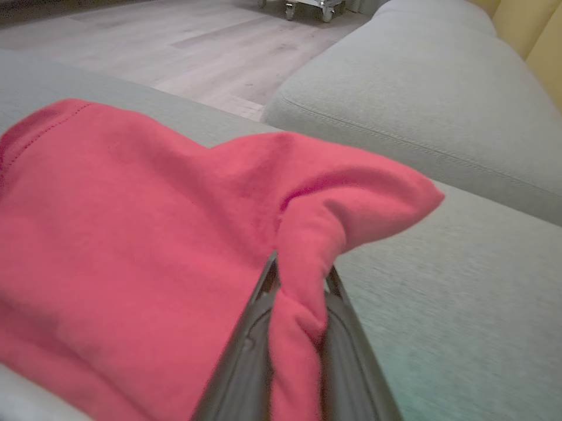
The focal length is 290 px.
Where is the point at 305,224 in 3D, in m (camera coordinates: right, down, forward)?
(0.007, 0.004, 0.081)

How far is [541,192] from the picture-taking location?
14.54 inches

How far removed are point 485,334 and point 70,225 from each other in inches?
8.27

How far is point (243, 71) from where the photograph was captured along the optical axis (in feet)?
4.63

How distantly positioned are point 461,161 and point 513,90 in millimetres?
319

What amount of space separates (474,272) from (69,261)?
22.1 cm

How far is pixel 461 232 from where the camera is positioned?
0.21 metres

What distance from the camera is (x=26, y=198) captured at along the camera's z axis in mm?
131

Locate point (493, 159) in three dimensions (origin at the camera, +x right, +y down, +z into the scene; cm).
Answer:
(29.5, -7.1, 38.6)

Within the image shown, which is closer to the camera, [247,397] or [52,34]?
[247,397]

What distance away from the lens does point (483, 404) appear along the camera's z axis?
0.12 m

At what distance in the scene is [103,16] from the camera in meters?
1.80

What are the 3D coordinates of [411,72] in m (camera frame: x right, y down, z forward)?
(0.234, -0.249, 0.522)

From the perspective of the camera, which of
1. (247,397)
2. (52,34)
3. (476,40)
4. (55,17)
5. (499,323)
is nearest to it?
(247,397)

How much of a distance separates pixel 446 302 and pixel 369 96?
1.229 ft

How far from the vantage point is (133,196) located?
0.419 feet

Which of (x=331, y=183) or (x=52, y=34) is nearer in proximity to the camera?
(x=331, y=183)

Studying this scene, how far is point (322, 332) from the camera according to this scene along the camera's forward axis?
2.63 inches

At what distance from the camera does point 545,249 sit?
0.22m

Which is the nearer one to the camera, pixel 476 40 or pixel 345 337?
pixel 345 337

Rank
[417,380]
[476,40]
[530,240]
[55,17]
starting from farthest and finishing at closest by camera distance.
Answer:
1. [55,17]
2. [476,40]
3. [530,240]
4. [417,380]

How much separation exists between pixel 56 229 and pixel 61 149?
49 mm

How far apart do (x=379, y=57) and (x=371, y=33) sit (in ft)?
0.80
